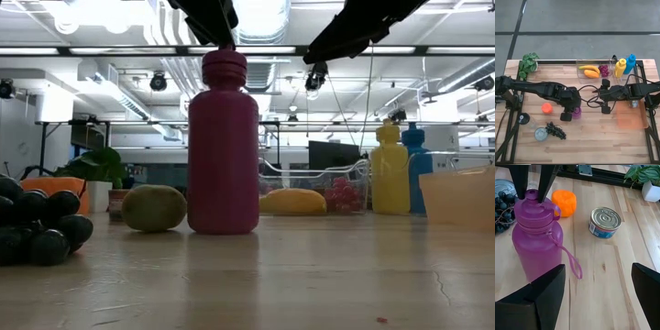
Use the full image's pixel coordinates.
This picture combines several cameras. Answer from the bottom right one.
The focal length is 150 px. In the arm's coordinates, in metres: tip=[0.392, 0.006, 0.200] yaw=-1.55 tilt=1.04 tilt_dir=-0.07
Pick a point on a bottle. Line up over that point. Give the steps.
Bottle: pixel (537, 240)
Where the gripper would land: (574, 326)
Gap right in the image ≈ -0.067 m
Gap up in the image ≈ 0.073 m
Image right, in the arm's axes = (cos(yaw), sin(yaw)) = (cos(-1.55), sin(-1.55)) = (0.021, -1.000)
Image up, in the arm's axes = (-sin(yaw), cos(yaw)) = (1.000, 0.021)
Move = gap right × image right + gap up × image up = -0.067 × (0.021, -1.000) + 0.073 × (1.000, 0.021) = (0.072, 0.069) m
New position = tip + move = (0.392, 0.006) + (0.072, 0.069) = (0.464, 0.075) m
Length of the move = √(0.072² + 0.069²) = 0.100 m
Already lined up (within 0.02 m)? 0.100 ≥ 0.02, so no
